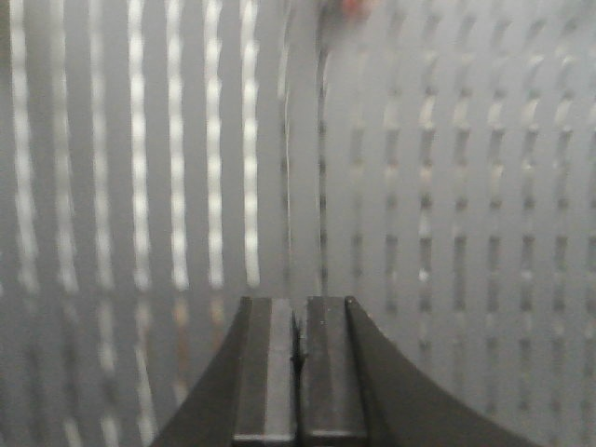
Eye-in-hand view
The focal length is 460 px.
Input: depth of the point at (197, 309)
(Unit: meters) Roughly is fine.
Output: 0.20
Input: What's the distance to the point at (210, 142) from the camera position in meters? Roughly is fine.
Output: 0.20
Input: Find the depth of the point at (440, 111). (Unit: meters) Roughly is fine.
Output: 0.20
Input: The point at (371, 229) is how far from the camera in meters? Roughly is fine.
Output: 0.21
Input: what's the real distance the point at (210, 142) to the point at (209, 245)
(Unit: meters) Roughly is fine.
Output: 0.04
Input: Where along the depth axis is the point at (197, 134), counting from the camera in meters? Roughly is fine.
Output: 0.20
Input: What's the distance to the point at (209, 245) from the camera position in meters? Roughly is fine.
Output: 0.20
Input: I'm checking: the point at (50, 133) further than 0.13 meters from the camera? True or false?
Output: True
